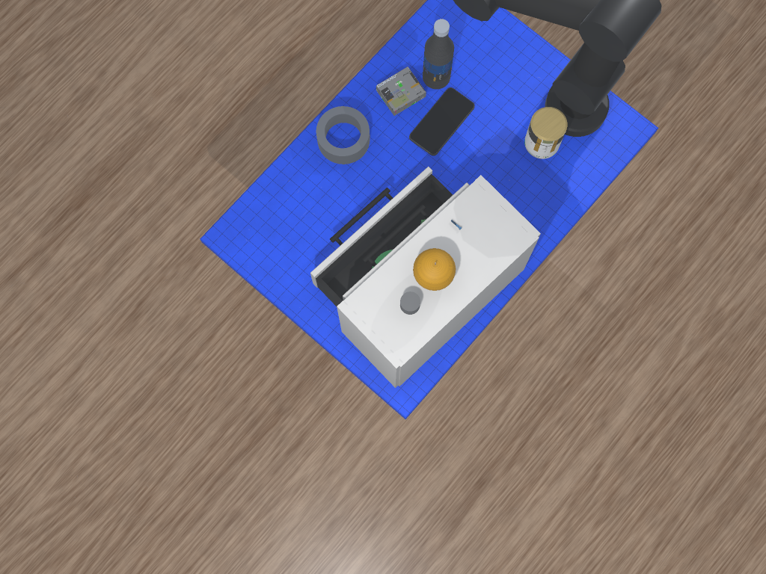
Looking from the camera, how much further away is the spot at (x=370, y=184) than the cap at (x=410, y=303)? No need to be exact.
Roughly 0.3 metres.
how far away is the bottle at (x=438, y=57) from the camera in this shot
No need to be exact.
Roughly 2.2 metres.
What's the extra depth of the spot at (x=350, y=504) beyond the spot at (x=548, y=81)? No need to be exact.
Roughly 0.6 metres.
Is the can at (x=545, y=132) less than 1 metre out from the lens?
No.
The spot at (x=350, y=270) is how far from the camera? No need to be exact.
Roughly 2.2 metres.
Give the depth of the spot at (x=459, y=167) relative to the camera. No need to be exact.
Roughly 2.3 metres.
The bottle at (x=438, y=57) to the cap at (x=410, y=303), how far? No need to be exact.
Roughly 0.5 metres.
